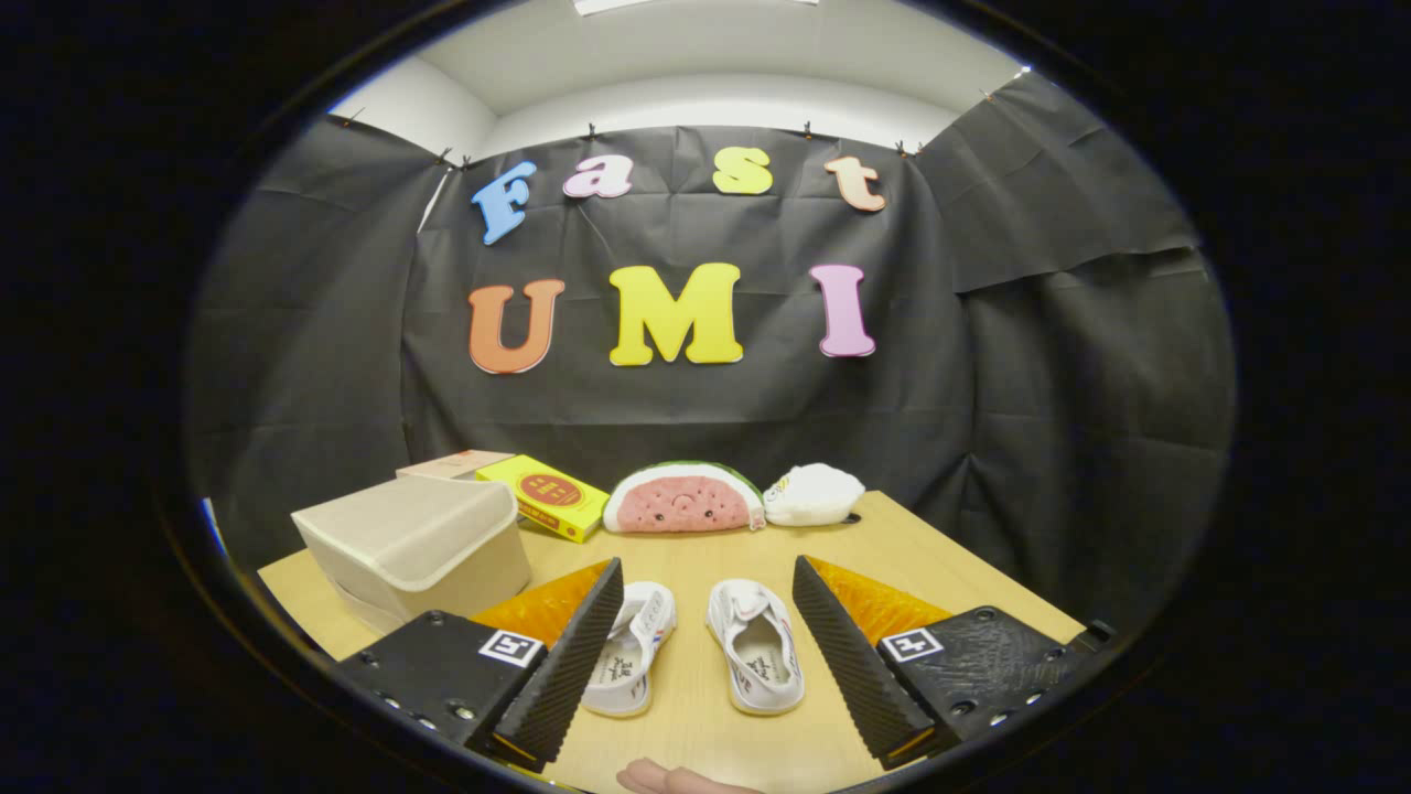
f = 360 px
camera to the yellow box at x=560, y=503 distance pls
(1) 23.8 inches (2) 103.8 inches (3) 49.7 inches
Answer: (1)
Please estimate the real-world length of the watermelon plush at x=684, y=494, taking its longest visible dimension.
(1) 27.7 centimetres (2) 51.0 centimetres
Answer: (1)
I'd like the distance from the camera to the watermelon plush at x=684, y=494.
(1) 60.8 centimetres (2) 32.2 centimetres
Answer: (1)
